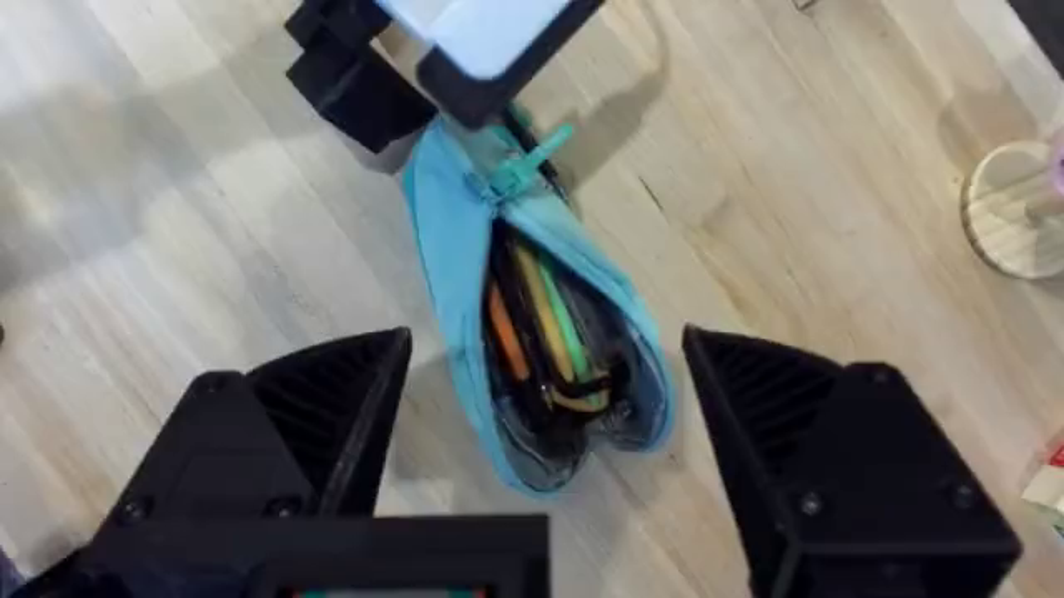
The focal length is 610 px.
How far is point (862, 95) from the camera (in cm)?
43.9
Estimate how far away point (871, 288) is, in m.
0.43
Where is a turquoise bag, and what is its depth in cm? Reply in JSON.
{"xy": [474, 183], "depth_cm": 31.2}
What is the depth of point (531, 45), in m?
0.18
